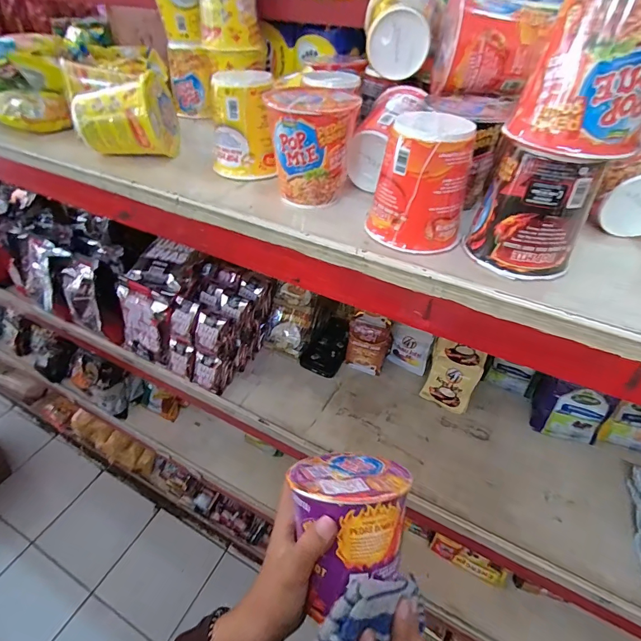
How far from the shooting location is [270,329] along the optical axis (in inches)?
31.25

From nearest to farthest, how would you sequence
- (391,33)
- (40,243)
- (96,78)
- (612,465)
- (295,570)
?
(295,570)
(391,33)
(96,78)
(612,465)
(40,243)

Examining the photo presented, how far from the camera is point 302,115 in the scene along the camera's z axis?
370 millimetres

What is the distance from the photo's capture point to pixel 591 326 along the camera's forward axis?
302 mm

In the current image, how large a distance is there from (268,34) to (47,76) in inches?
14.98

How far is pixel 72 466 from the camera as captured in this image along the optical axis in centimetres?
158.3

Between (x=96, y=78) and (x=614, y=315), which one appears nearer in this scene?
(x=614, y=315)

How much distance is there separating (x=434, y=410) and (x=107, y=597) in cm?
132.2

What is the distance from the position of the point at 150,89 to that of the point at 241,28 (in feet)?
0.696

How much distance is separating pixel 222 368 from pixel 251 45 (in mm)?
555

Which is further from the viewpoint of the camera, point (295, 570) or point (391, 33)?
point (391, 33)

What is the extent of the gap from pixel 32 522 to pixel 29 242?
123.8cm

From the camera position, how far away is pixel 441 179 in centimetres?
34.4

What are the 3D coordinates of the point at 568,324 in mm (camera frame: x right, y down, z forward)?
(204, 3, 311)

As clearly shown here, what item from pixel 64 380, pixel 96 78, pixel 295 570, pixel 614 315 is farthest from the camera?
pixel 64 380

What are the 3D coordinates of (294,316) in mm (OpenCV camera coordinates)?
(-54, -8, 780)

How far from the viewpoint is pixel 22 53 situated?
23.20 inches

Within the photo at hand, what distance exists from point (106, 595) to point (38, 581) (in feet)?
0.985

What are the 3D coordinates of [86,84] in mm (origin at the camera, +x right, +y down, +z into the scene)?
(-336, -340, 543)

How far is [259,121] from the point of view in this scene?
465mm

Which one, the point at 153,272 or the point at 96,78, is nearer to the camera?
the point at 96,78

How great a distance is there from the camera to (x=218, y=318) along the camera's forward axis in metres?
0.658

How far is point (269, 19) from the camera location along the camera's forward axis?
26.40 inches
